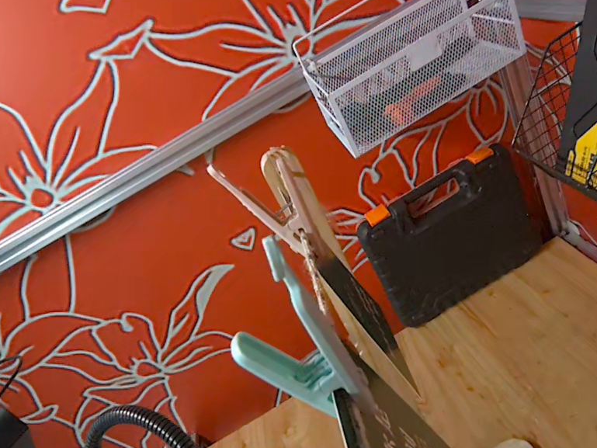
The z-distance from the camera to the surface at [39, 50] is 0.693 m.
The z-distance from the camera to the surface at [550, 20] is 0.600 m.
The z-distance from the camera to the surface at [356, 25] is 0.739 m.
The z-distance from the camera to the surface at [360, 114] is 0.620 m.
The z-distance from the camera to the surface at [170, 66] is 0.722 m.
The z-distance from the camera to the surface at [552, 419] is 0.610 m.
